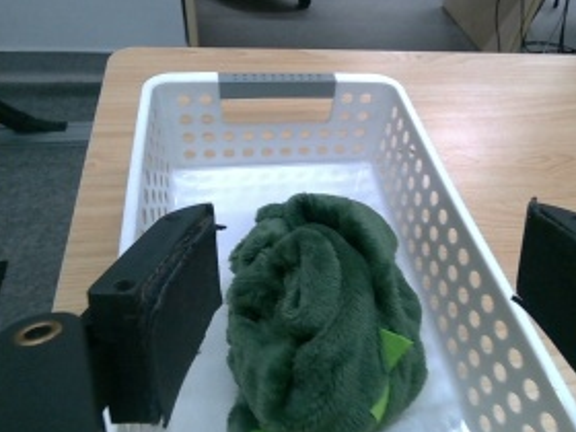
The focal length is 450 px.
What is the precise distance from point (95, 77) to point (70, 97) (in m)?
0.103

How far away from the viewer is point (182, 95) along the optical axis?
0.296 meters

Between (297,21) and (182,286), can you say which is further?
(297,21)

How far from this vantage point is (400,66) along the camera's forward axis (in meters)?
0.469

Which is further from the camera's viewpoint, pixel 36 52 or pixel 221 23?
pixel 221 23

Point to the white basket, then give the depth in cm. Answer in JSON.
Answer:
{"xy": [443, 233], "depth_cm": 24.6}

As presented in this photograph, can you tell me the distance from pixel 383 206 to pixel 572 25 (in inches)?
80.77

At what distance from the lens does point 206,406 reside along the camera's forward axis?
232 mm

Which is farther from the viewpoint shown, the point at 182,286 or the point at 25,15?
the point at 25,15

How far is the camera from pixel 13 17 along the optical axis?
1.321 meters

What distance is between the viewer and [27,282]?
974 millimetres

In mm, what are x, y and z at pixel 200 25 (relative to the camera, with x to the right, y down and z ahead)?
(-313, -690, 1627)

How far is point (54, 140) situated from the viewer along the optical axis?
1.260m

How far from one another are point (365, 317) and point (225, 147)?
7.75 inches

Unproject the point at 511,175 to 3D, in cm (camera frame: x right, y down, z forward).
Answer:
(19.1, -3.4, 36.6)

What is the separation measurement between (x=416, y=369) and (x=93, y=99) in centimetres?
139.7

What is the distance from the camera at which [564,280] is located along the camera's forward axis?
0.083 m

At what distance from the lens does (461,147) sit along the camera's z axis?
1.265 ft
